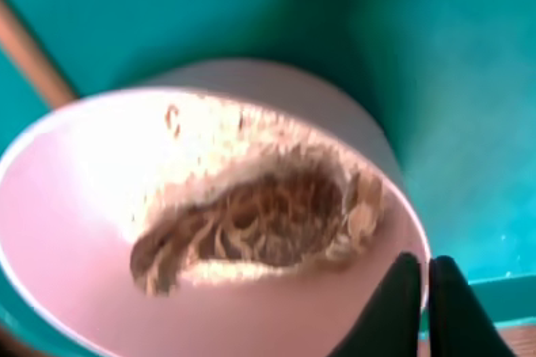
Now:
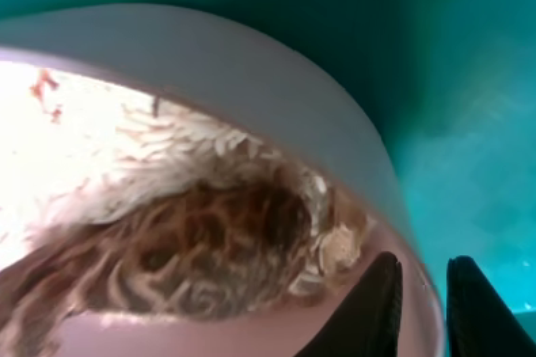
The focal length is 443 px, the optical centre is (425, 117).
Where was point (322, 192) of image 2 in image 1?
[348, 180]
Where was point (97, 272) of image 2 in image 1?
[206, 232]
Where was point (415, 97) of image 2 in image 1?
[411, 111]
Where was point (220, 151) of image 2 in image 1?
[282, 152]
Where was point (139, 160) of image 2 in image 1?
[227, 160]
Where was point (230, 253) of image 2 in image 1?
[291, 217]
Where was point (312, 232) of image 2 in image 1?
[343, 209]
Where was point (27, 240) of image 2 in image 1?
[149, 218]
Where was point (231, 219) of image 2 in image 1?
[291, 194]
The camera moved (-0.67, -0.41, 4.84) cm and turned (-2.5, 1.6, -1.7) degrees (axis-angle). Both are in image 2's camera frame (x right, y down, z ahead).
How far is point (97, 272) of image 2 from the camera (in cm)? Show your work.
Match in image 1: (206, 232)
Lens distortion: too large to triangulate
Estimated depth ≈ 8.8 cm
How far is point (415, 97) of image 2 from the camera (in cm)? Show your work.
Match in image 1: (411, 111)
Lens distortion: small
Corrected for the turn = (411, 111) rotated by (2.5, -1.6, 1.7) degrees = (399, 91)
Disparity in x = 399 - 415 = -16 px
Pixels from centre = 399 - 425 = -26 px
Depth = (focal length × move right - pixels from centre × move ahead) / disparity = (443 × (-0.67) - (-26) × 4.84) / (-16) = (-296.81 - (-125.84)) / (-16) = -170.97 / (-16) = 10.7 cm
